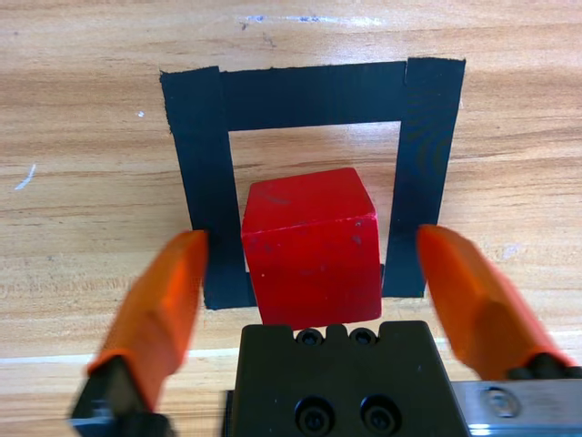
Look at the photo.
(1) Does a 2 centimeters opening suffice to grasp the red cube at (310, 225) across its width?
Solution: No.
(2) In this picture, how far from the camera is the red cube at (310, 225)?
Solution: Approx. 10.1 centimeters.
